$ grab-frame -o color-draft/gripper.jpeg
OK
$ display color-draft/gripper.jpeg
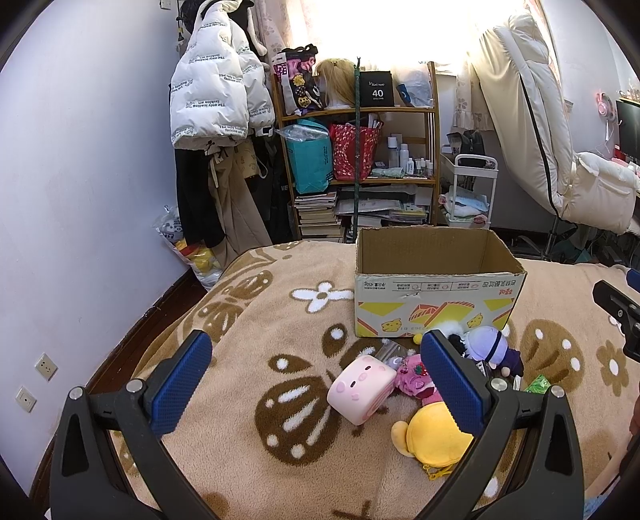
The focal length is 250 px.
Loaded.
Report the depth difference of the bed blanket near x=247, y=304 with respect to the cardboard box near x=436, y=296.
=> 17.3 cm
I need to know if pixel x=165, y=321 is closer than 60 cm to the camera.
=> No
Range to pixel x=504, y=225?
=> 121.1 cm
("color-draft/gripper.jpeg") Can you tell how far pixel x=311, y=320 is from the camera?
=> 38.5 cm
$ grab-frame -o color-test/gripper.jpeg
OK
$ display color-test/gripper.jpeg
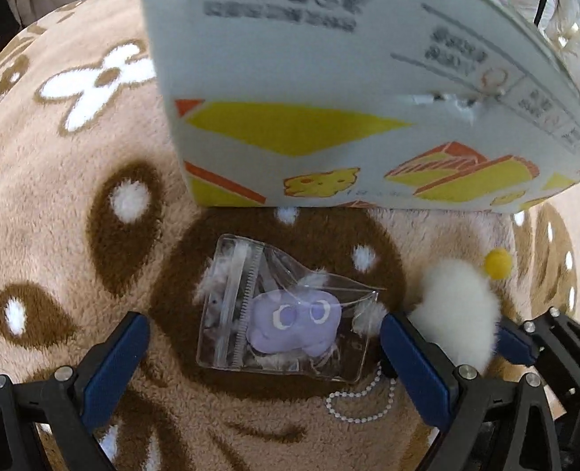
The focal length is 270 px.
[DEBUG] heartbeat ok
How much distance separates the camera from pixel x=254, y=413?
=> 10.7 cm
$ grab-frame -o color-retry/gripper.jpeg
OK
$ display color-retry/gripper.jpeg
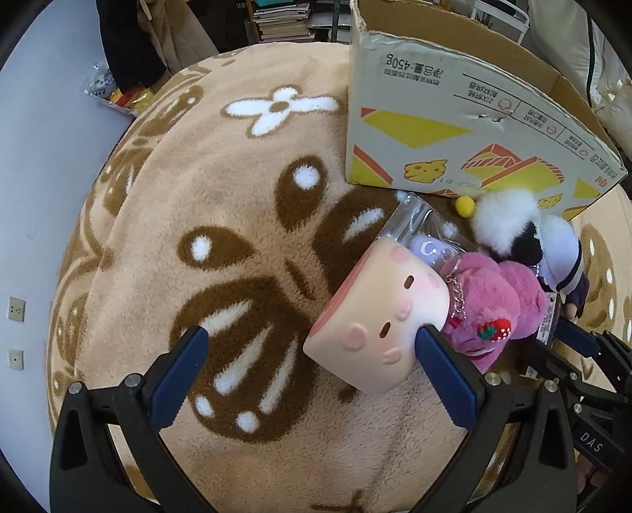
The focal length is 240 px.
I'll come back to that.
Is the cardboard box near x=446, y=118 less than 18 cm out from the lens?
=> Yes
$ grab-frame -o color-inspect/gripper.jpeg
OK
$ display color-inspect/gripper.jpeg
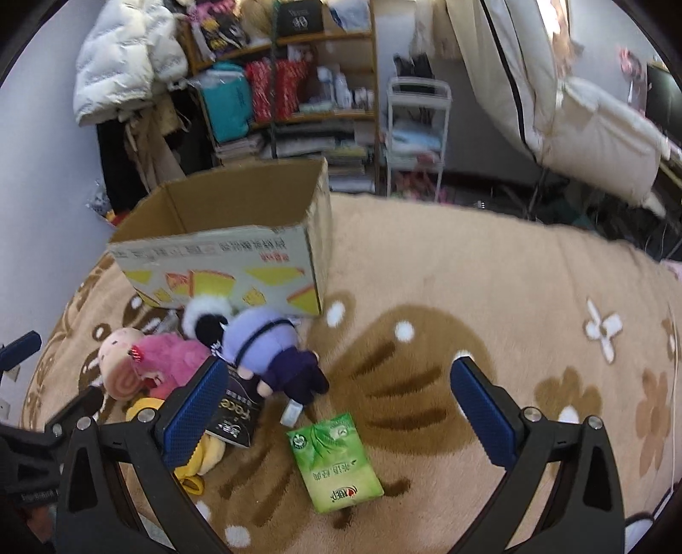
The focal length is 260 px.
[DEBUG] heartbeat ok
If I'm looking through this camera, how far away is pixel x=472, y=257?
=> 32.0 cm
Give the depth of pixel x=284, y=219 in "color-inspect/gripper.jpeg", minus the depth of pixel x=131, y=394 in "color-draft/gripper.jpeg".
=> 29.1 cm
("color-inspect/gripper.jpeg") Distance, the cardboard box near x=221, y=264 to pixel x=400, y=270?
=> 20.1 cm
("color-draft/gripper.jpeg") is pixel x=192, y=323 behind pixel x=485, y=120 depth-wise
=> No
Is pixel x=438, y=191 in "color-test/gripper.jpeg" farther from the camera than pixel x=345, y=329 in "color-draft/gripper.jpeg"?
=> No
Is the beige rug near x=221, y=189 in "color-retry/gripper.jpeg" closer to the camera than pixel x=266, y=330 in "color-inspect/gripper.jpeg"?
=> Yes
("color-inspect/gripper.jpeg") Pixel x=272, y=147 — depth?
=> 82.8 cm
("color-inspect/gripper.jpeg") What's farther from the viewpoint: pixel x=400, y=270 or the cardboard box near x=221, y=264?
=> Pixel x=400, y=270
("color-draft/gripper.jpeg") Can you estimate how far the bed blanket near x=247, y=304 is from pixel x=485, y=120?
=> 130.3 cm
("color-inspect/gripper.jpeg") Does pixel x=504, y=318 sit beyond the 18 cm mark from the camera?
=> Yes
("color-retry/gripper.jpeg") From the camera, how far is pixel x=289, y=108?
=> 20.0 cm
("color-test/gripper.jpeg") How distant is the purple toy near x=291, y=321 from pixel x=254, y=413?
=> 4.9 cm
